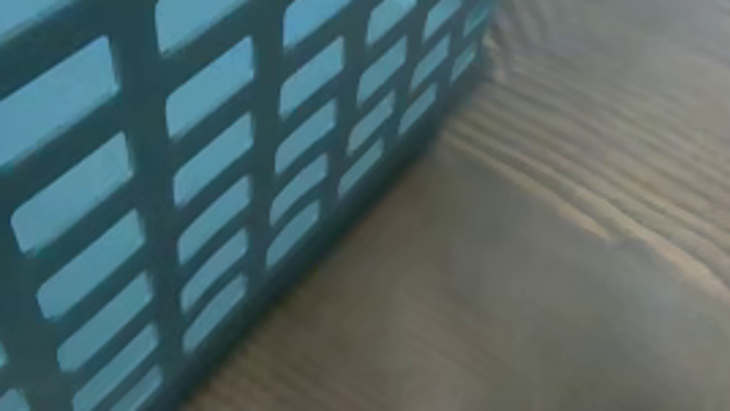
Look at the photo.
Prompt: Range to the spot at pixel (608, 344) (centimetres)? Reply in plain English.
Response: I'd say 31.9 cm.

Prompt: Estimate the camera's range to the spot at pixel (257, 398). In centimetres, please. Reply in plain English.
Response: Roughly 30.4 cm.

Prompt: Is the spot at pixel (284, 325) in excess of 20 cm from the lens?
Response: yes

